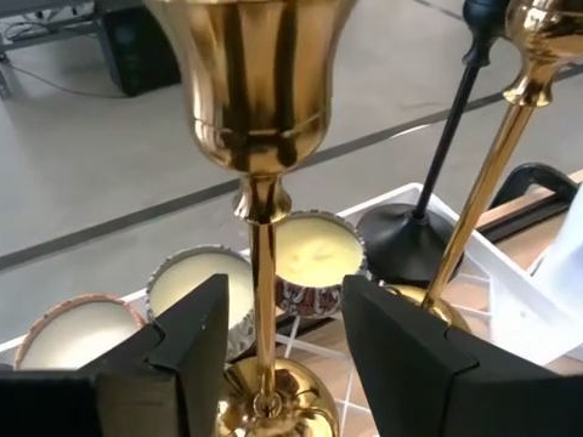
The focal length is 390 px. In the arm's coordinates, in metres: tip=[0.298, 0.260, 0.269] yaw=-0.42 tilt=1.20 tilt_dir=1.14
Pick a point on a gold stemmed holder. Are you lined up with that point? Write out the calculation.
Gold stemmed holder: pixel (559, 29)
Going straight down, the gripper lands at: (271, 430)
Error right in the picture ~ 0.059 m
Error up in the picture ~ 0.025 m
Picture right, in the arm's axes = (cos(yaw), sin(yaw)) = (cos(-0.42), sin(-0.42)) = (0.913, -0.408)
Picture up, in the arm's axes = (-sin(yaw), cos(yaw)) = (0.408, 0.913)
Move = error right * picture right + error up * picture up = 0.059 * (0.913, -0.408) + 0.025 * (0.408, 0.913) = (0.064, -0.001) m
Goal = tip + move = (0.298, 0.260) + (0.064, -0.001) = (0.362, 0.259) m
Length of the move = sqrt(0.064**2 + (-0.001)**2) = 0.064 m
Lined up (within 0.02 m)? 0.064 >= 0.02, so no
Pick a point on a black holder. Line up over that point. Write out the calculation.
Black holder: pixel (406, 232)
Going straight down, the gripper lands at: (271, 430)
Error right in the picture ~ 0.090 m
Error up in the picture ~ 0.115 m
Picture right, in the arm's axes = (cos(yaw), sin(yaw)) = (cos(-0.42), sin(-0.42)) = (0.913, -0.408)
Picture up, in the arm's axes = (-sin(yaw), cos(yaw)) = (0.408, 0.913)
Move = error right * picture right + error up * picture up = 0.090 * (0.913, -0.408) + 0.115 * (0.408, 0.913) = (0.129, 0.068) m
Goal = tip + move = (0.298, 0.260) + (0.129, 0.068) = (0.427, 0.328) m
Length of the move = sqrt(0.129**2 + 0.068**2) = 0.146 m
Already lined up (within 0.02 m)? 0.146 >= 0.02, so no
